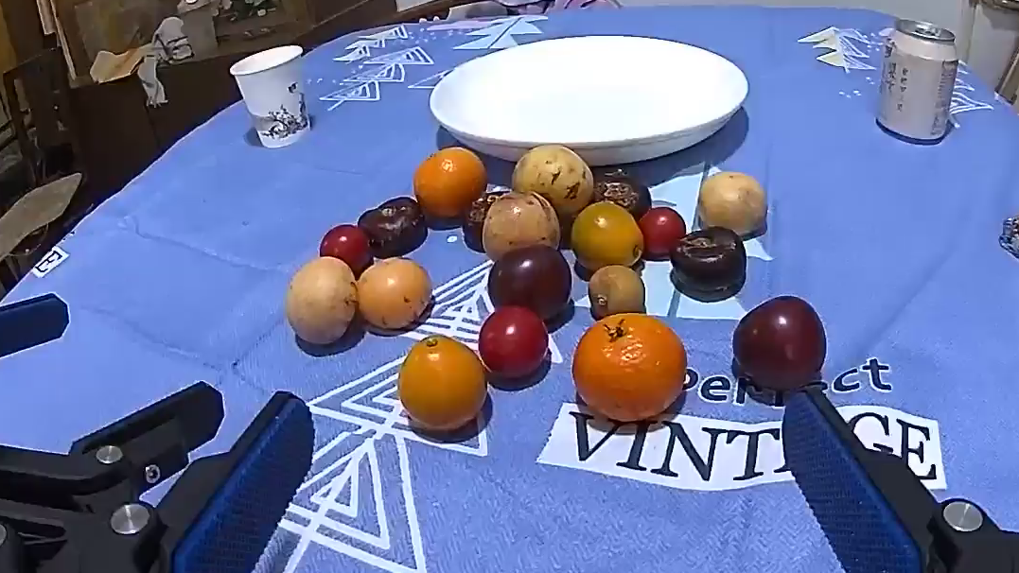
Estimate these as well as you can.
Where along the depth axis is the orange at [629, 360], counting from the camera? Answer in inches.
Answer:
8.5 inches
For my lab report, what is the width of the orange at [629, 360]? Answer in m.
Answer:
0.044 metres
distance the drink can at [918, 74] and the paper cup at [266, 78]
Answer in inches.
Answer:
21.8 inches
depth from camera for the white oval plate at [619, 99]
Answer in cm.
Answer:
50.0 centimetres
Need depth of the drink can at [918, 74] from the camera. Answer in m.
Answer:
0.378 metres
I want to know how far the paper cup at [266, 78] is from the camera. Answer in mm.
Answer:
474 millimetres
